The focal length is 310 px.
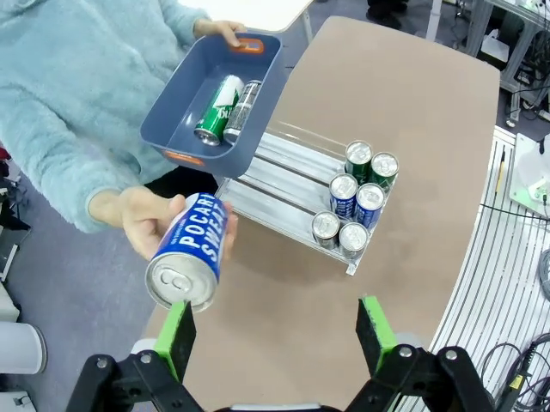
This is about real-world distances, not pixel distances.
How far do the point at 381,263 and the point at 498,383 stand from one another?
1.685 feet

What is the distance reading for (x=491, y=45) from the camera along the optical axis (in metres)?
1.47

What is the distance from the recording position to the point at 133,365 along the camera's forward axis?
0.283 ft

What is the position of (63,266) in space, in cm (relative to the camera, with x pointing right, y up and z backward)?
(-152.4, -41.3, -181.5)

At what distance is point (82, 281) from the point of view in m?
1.75

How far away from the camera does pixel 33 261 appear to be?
6.203ft

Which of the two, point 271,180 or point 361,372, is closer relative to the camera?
point 361,372

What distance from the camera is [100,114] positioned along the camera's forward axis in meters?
0.52

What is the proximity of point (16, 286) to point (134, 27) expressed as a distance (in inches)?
99.34

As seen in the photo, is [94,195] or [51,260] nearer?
[94,195]

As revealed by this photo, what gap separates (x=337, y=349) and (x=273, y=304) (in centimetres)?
16.8

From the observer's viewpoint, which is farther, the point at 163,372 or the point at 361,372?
the point at 361,372

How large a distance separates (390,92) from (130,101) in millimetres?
645

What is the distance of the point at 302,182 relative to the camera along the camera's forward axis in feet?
2.35

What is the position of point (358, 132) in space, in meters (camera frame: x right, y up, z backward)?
(0.204, 0.189, -0.736)

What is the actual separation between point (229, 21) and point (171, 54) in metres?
0.15

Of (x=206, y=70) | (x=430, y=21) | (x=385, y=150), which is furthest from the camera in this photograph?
(x=430, y=21)

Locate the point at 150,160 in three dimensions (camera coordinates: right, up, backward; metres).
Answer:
(-0.287, 0.109, -0.661)

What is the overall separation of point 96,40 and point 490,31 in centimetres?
226.0

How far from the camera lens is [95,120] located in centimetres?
51.6

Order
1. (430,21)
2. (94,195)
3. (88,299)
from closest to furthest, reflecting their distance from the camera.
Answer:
(94,195) → (430,21) → (88,299)

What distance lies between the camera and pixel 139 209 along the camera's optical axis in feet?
1.13

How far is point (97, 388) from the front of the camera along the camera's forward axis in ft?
0.23
